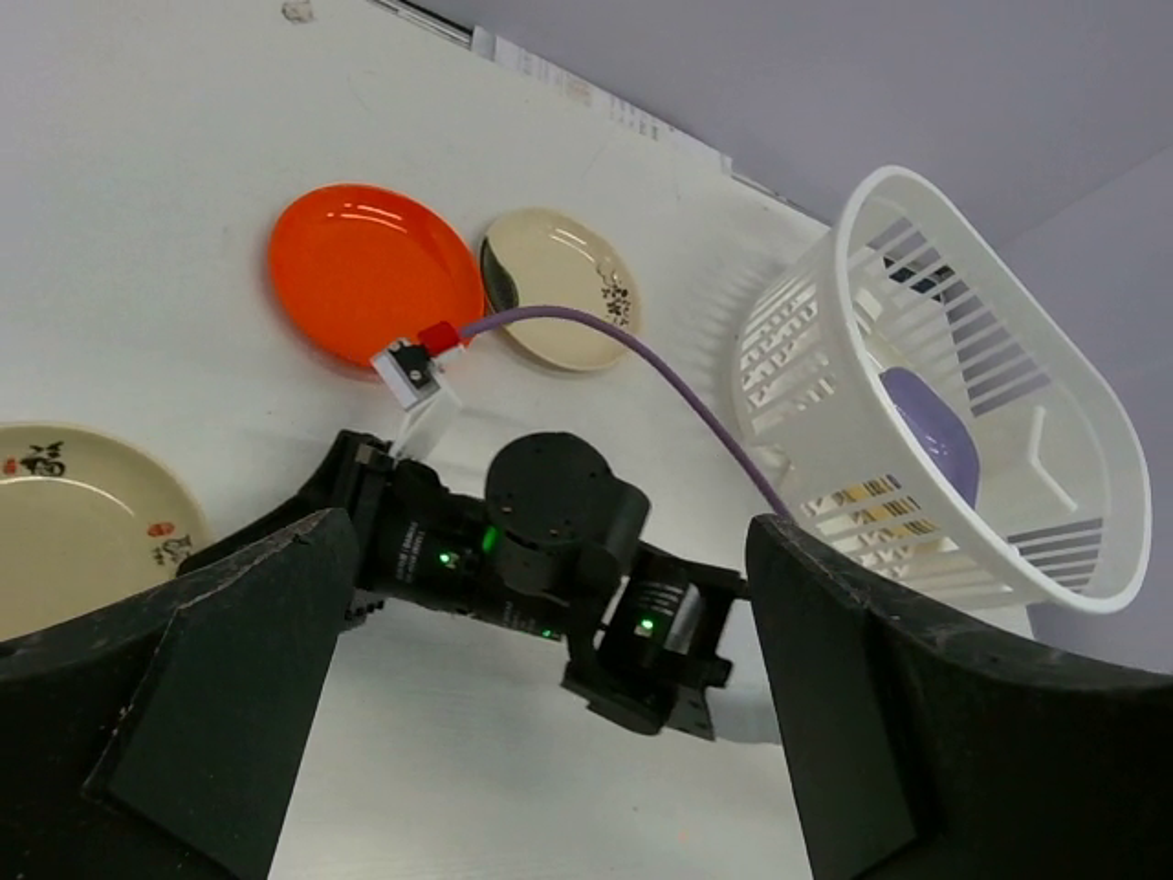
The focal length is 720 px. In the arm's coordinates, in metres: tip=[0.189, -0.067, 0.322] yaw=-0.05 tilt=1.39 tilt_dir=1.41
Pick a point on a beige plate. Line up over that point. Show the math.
Beige plate: at (99, 523)
Going straight down, the gripper lands at: (262, 701)
Offset right in the image ≈ -0.098 m
Offset up in the image ≈ 0.081 m
Image right, in the arm's axes = (cos(yaw), sin(yaw)) = (cos(-0.05), sin(-0.05)) = (0.999, -0.050)
Image up, in the arm's axes = (-sin(yaw), cos(yaw)) = (0.050, 0.999)
Move = offset right · image right + offset up · image up = -0.098 · (0.999, -0.050) + 0.081 · (0.050, 0.999) = (-0.094, 0.086) m
Goal = tip + move = (0.189, -0.067) + (-0.094, 0.086) = (0.095, 0.019) m
Distance to move = √((-0.094)² + 0.086²) = 0.127 m
Lined up before moving (within 0.02 m)? 0.127 ≥ 0.02, so no
